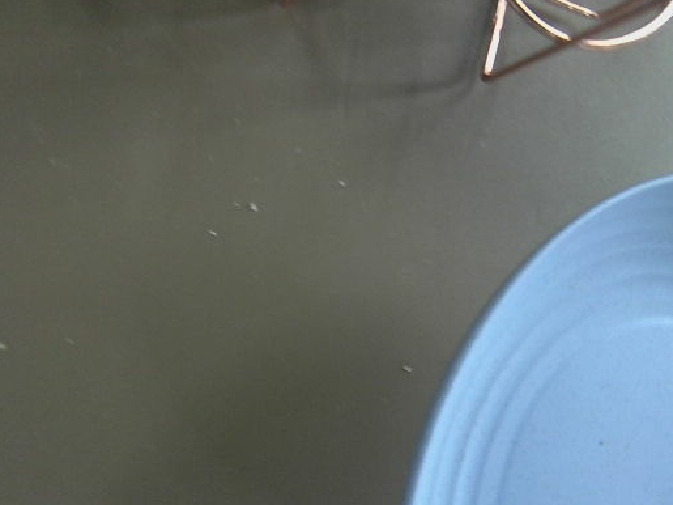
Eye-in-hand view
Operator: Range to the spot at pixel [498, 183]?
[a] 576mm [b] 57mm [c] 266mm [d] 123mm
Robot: c
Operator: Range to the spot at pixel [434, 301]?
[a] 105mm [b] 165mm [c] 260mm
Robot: c
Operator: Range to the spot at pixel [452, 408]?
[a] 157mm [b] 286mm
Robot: a
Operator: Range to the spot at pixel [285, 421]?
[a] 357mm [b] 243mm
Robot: b
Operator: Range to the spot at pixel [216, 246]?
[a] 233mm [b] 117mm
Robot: a
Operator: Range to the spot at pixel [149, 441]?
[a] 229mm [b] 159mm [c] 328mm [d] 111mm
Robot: a
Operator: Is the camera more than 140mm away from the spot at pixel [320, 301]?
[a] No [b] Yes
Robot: b
